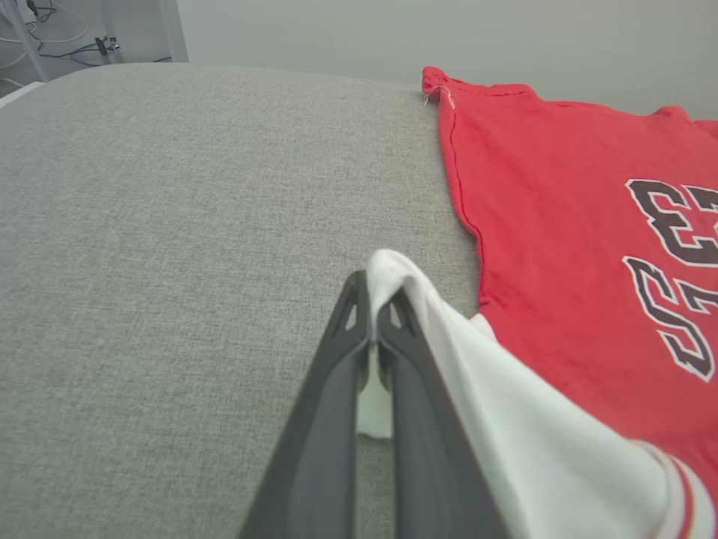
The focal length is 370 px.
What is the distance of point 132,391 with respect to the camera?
0.14 meters

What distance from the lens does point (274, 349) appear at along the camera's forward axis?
6.12 inches

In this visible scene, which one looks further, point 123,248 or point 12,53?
point 12,53

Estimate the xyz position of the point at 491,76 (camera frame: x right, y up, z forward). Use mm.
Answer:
(213, 310, 569)

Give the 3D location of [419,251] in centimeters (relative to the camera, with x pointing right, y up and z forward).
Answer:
(3.3, 1.0, 19.5)

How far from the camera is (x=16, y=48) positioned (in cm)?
115.0

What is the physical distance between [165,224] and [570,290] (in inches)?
8.42

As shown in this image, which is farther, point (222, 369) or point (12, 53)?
point (12, 53)

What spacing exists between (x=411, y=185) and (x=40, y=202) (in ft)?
0.71

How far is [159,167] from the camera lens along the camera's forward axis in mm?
225

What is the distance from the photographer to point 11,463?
0.12 m

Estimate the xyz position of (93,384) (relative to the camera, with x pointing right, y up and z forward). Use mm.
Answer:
(-104, -45, 141)

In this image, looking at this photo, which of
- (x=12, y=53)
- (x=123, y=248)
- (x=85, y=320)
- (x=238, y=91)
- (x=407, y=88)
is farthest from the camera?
(x=12, y=53)

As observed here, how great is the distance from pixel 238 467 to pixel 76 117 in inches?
11.35

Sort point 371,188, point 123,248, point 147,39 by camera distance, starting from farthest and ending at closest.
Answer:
point 147,39 > point 371,188 > point 123,248

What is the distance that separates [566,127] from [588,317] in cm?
20.7

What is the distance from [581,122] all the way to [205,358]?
13.87 inches

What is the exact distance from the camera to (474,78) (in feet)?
1.89

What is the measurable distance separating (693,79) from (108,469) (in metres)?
0.84

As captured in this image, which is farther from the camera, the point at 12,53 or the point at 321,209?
the point at 12,53

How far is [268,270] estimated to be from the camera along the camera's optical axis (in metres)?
0.18

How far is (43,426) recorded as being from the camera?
0.428 ft

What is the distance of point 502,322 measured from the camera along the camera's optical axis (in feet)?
0.54
